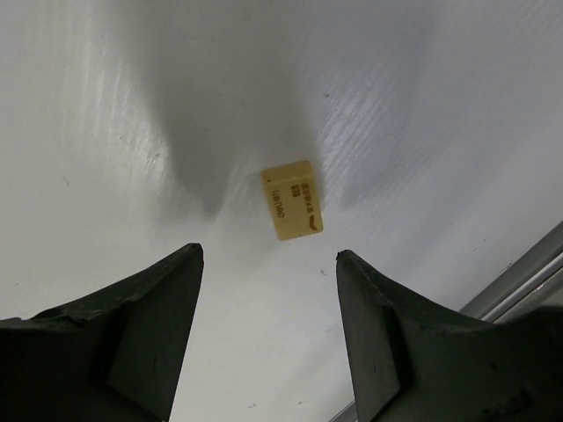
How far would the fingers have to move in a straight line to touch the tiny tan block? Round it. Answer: Approx. 3 cm.
